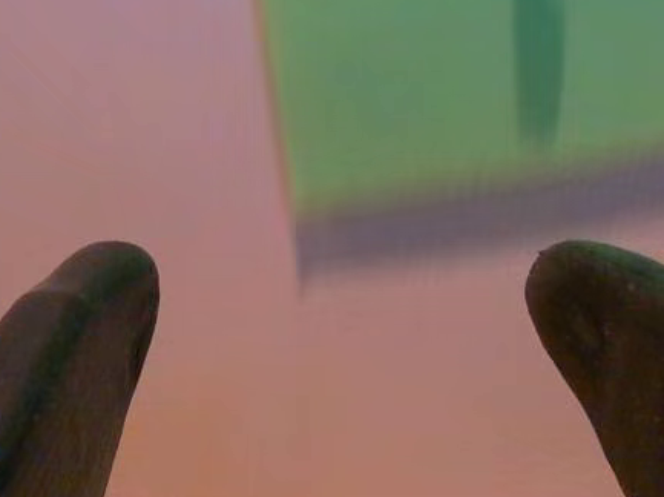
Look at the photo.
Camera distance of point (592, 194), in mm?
311 mm
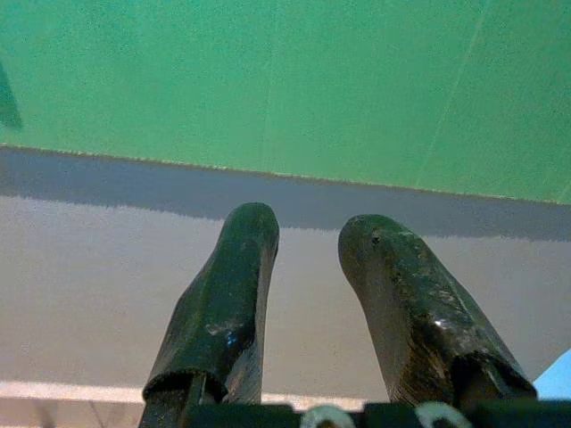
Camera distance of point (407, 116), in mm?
246 mm
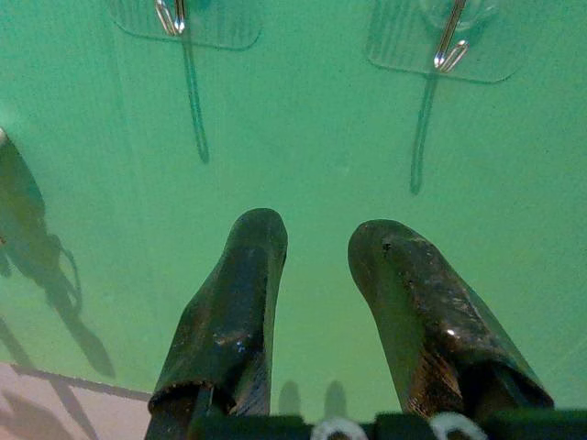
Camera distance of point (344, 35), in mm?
128 mm
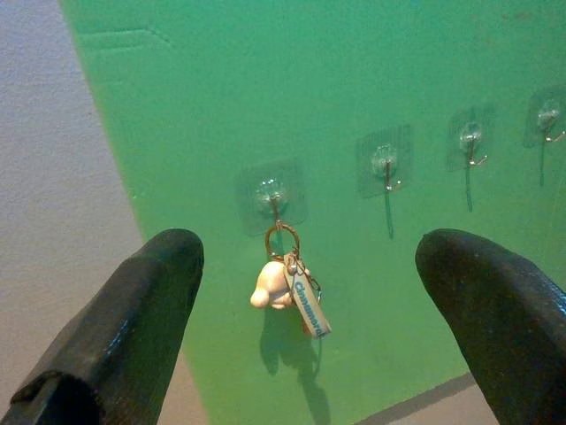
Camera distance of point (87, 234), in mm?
245 mm
